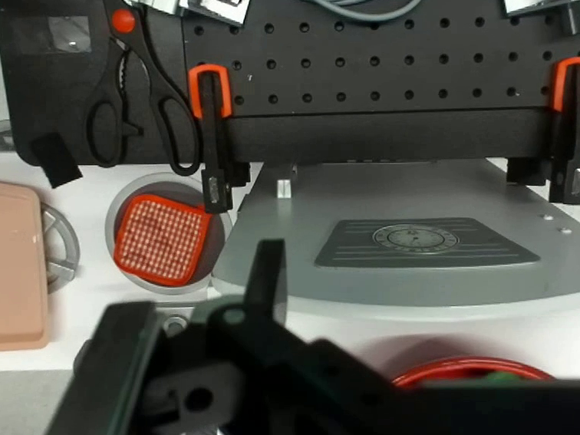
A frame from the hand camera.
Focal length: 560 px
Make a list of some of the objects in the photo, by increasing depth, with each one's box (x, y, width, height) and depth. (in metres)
- black orange clamp: [189, 64, 61, 149]; 0.398 m
- red square basket: [113, 194, 98, 93]; 0.736 m

